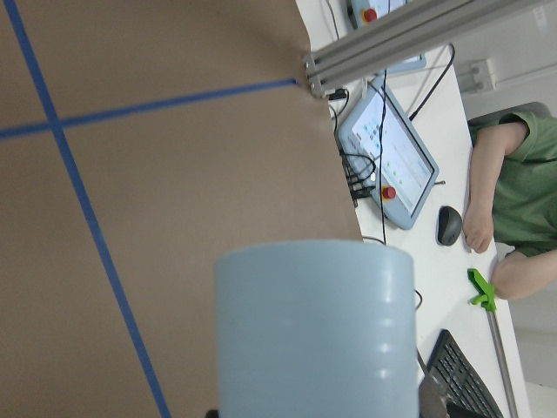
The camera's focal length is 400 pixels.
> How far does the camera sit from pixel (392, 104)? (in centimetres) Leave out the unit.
90.3
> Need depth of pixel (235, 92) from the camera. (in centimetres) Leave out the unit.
54.7
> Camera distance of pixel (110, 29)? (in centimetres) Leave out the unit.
44.9
